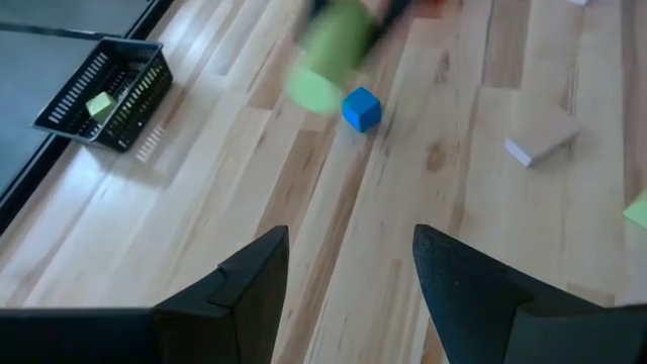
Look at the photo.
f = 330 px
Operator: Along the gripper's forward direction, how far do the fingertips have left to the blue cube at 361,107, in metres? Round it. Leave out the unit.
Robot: 0.25
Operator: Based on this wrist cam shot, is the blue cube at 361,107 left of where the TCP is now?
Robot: no
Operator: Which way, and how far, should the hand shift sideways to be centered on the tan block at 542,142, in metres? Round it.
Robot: 0.19 to the right
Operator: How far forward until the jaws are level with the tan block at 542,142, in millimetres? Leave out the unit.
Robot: 198
